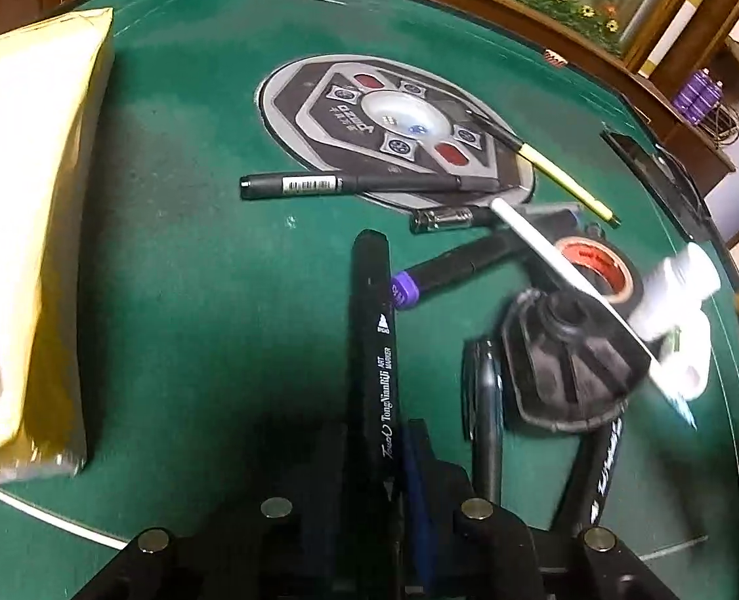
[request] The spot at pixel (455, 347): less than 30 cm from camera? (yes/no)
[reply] Yes
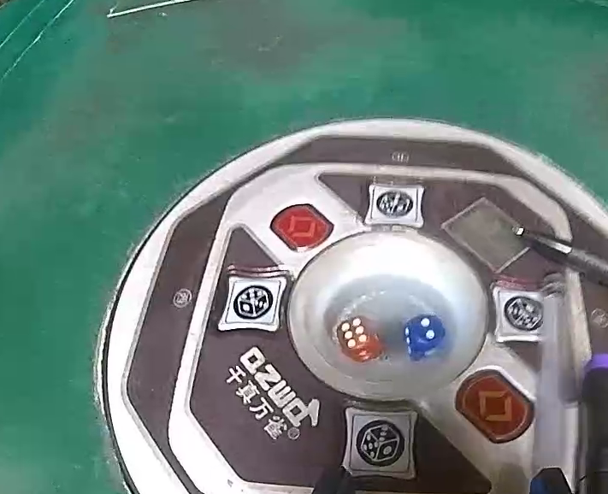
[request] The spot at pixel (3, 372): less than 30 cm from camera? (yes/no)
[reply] Yes
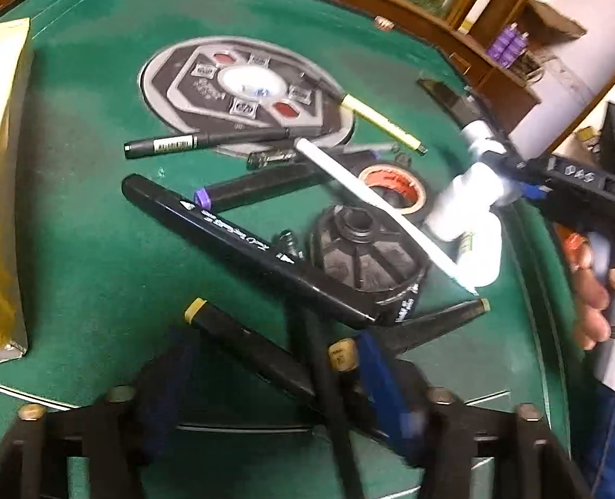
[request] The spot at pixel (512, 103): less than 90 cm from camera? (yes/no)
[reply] No
